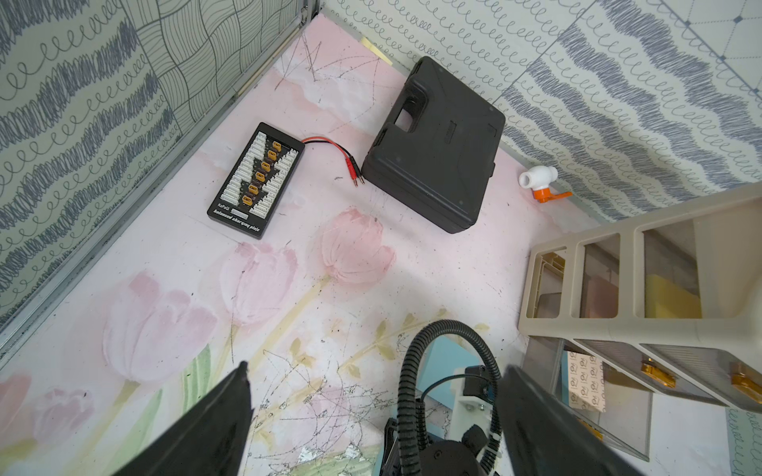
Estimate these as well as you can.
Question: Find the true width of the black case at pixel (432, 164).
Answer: Just about 18.7 cm.

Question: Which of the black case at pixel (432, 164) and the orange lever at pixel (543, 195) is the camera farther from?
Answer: The more distant is the orange lever.

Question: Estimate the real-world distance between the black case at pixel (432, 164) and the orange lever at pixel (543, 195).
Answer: 28.2 cm

